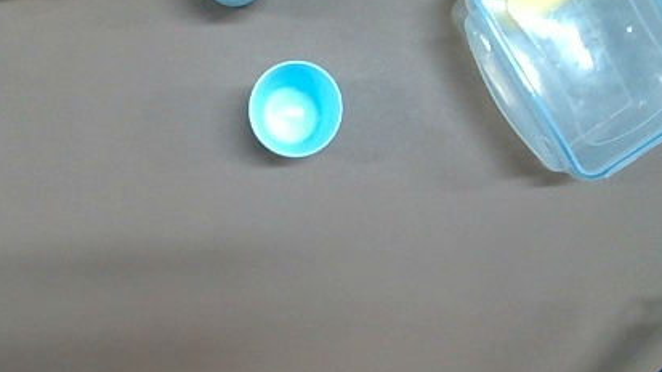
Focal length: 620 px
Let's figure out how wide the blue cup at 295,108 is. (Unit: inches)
About 3.2 inches, judging by the image.

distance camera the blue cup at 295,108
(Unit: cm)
Somewhere near 57.8 centimetres.

